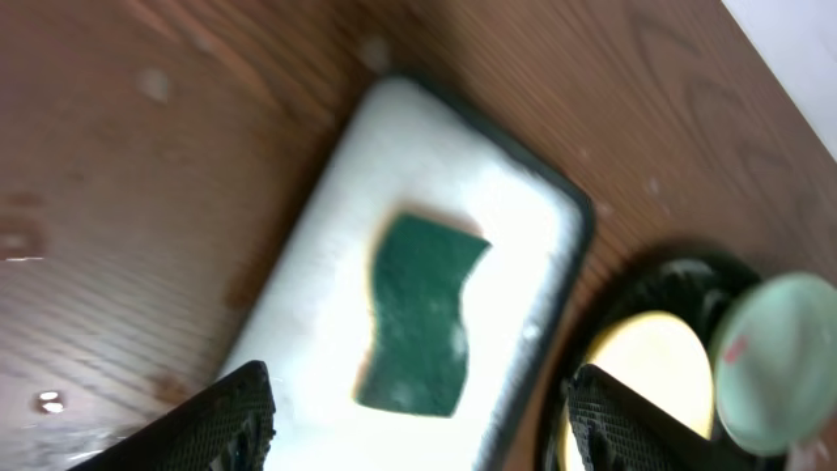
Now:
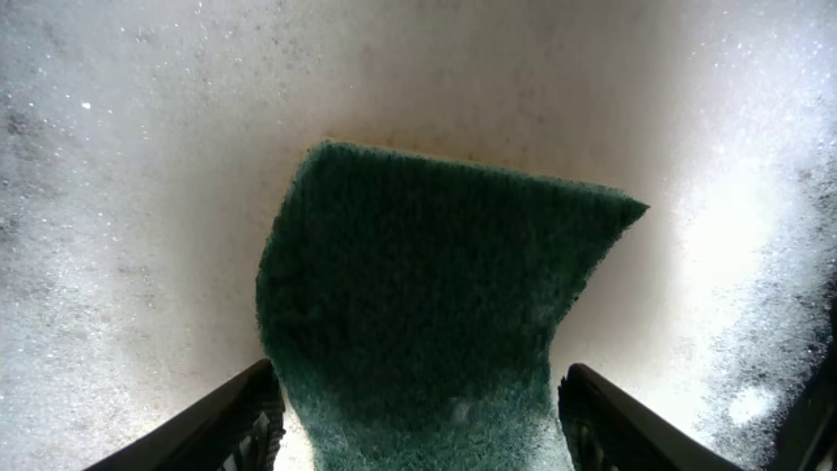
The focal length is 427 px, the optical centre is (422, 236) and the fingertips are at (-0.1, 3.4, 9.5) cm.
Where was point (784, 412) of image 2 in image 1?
[544, 336]
